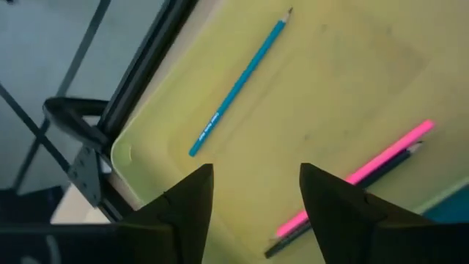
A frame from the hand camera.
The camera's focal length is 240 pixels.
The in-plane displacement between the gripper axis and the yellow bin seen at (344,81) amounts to eighty-four millimetres right and twenty-eight millimetres up.
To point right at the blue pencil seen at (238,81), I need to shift nine millimetres left and twenty-four millimetres up.
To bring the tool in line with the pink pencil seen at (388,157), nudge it right.
